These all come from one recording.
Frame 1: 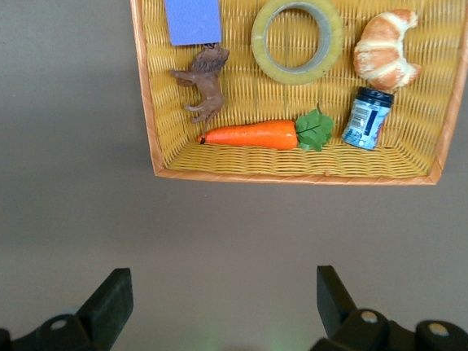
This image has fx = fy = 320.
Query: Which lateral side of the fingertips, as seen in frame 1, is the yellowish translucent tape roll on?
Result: Right.
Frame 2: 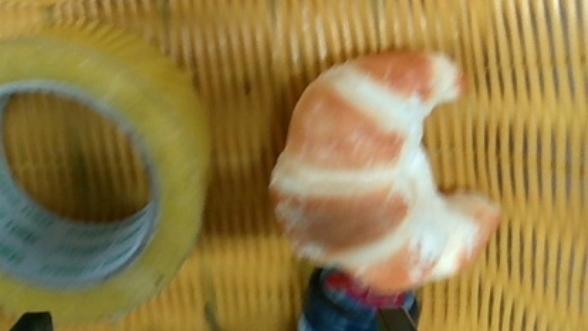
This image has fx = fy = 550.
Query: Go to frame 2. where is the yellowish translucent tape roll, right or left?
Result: Left.
